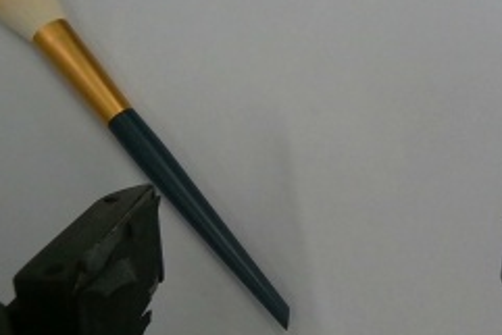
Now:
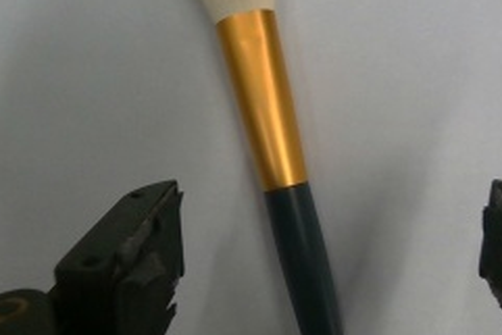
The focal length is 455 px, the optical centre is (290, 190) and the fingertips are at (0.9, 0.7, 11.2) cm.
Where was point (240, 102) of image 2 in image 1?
[68, 79]
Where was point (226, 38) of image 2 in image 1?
[42, 46]
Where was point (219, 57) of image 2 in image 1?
[46, 62]
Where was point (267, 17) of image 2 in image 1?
[63, 24]
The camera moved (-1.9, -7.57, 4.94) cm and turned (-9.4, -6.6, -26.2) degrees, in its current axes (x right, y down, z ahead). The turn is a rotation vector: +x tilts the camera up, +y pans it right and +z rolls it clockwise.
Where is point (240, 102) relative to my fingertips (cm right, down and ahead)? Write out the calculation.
Match in image 1: (68, 79)
Lens distortion: small
Corrected for the turn = (68, 79) rotated by (9.4, 6.6, 26.2) degrees = (204, -75)
Disparity in y = -75 − 102 = -177 px
Pixels from centre = -75 − 190 = -265 px
Depth = (focal length × move down − pixels from centre × move ahead) / disparity = (455 × (-7.57) − (-265) × 4.94) / (-177) = (-3444.35 − (-1309.1)) / (-177) = -2135.25 / (-177) = 12.1 cm
Right of the camera = (x − centre x) × depth / focal length = (240 − 290) × 12.1 / 455 = -1.3 cm
Down from the camera = (y − centre y) × depth / focal length = (102 − 190) × 12.1 / 455 = -2.3 cm
Offset = (right, down, depth) − fingertips = (-1.3, -2.3, 12.1) − (0.9, 0.7, 11.2) = (-2.2, -3.0, 0.9) cm
If I closed now, would that point be between the fingertips? no
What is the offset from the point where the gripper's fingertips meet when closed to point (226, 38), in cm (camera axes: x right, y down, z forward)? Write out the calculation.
Match in image 1: (42, 46)
Lens distortion: small
Corrected for the turn = (42, 46) rotated by (9.4, 6.6, 26.2) degrees = (194, -120)
Disparity in y = -120 − 38 = -158 px
Pixels from centre = -120 − 190 = -310 px
Depth = (focal length × move down − pixels from centre × move ahead) / disparity = (455 × (-7.57) − (-310) × 4.94) / (-158) = (-3444.35 − (-1531.4)) / (-158) = -1912.95 / (-158) = 12.1 cm
Right of the camera = (x − centre x) × depth / focal length = (226 − 290) × 12.1 / 455 = -1.7 cm
Down from the camera = (y − centre y) × depth / focal length = (38 − 190) × 12.1 / 455 = -4.0 cm
Offset = (right, down, depth) − fingertips = (-1.7, -4.0, 12.1) − (0.9, 0.7, 11.2) = (-2.6, -4.7, 0.9) cm
If I closed now, would that point be between the fingertips? no
